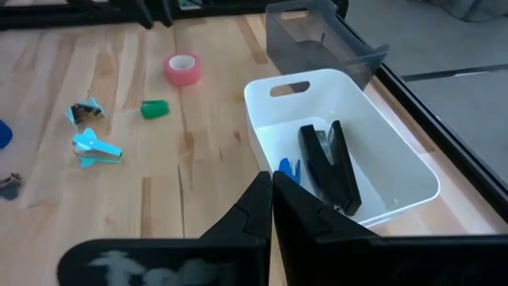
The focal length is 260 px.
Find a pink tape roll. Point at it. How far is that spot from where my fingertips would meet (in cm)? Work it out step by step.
Where the fingertips would meet: at (277, 187), depth ≈ 10.9 cm
Pink tape roll: at (182, 63), depth ≈ 44.3 cm
Forward = object depth - fingertip depth = 44.3 - 10.9 = 33.4 cm
Right of the fingertips ≈ -13.0 cm
Down from the fingertips ≈ -15.5 cm
Distance = √(forward² + right² + down²) = √(33.4² + (-13.0)² + (-15.5)²) = 39.0 cm
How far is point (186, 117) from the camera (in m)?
0.382
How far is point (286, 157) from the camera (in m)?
0.340
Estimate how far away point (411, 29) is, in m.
2.499
